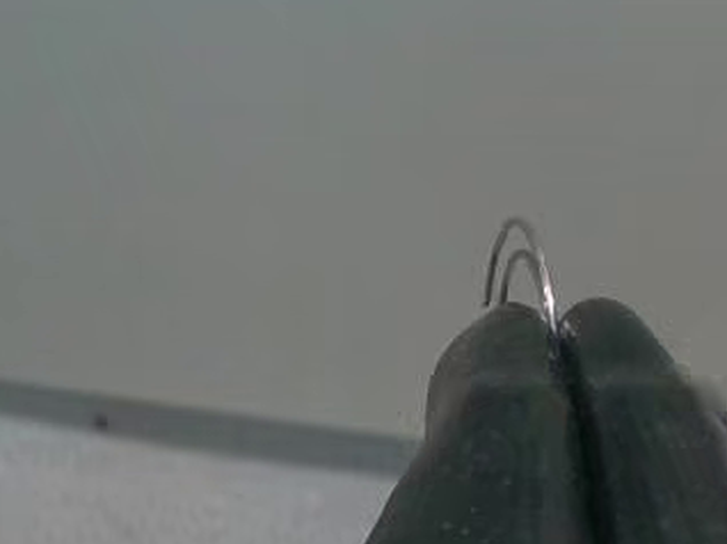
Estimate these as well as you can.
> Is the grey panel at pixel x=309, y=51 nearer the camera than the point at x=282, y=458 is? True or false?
true
